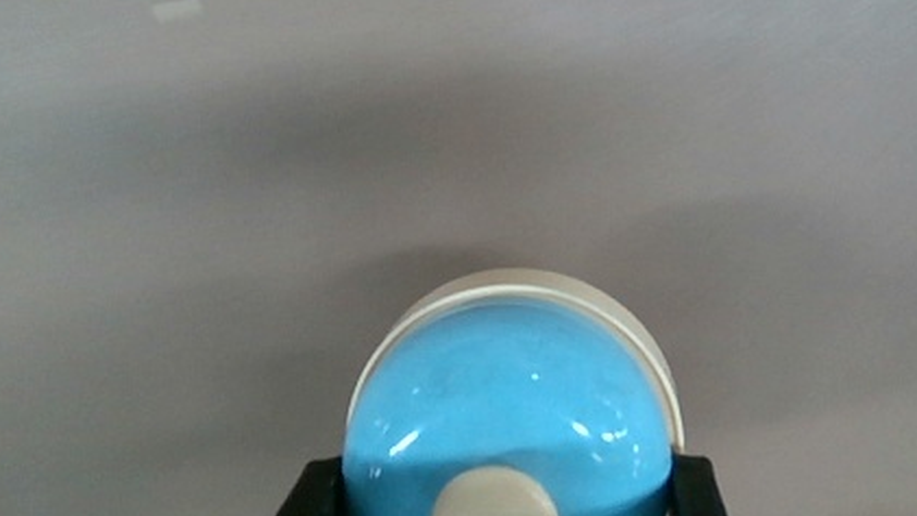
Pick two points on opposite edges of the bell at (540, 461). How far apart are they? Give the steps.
Actual span ≈ 5.2 cm
Edges: (352, 417), (663, 490)
Span in the image = √((663 − 352)² + (490 − 417)²) = 319 px
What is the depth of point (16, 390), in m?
0.237
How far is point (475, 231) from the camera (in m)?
0.225
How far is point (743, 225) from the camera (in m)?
0.223
